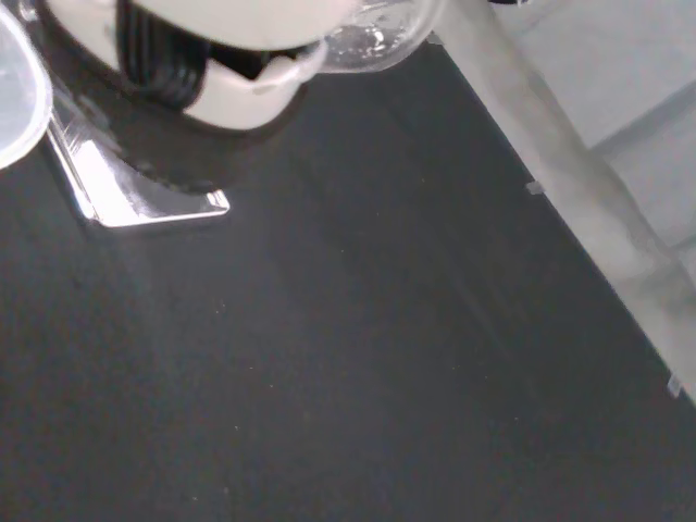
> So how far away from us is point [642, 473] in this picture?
62.4cm
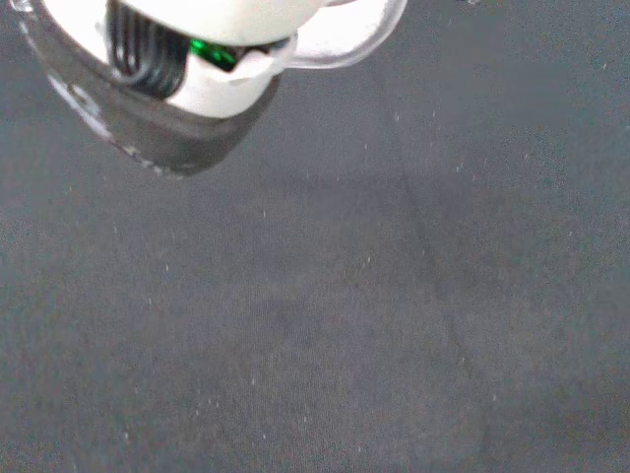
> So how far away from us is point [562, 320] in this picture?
24.2cm
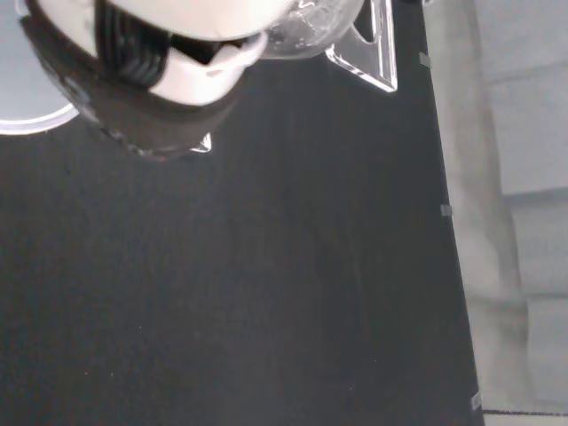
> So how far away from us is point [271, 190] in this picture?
49.3cm
